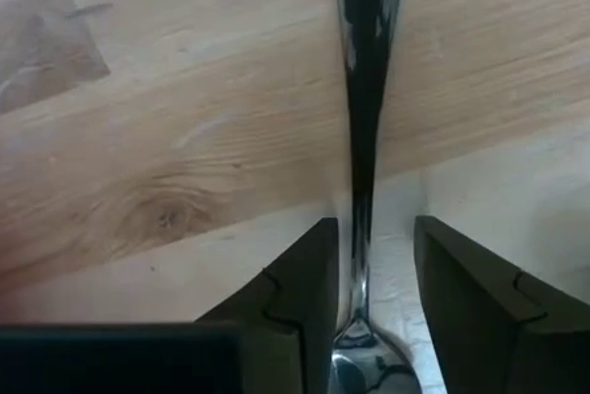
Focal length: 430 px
what sideways move puts the gripper in line with the metal spoon at pixel (371, 368) in cm? Just the number. Count left as positive. 0.2
In the wrist camera, up or down from the end effector centerline, how far is the metal spoon at pixel (371, 368) in cm? Just the number. Use signs: + is down. 3.9
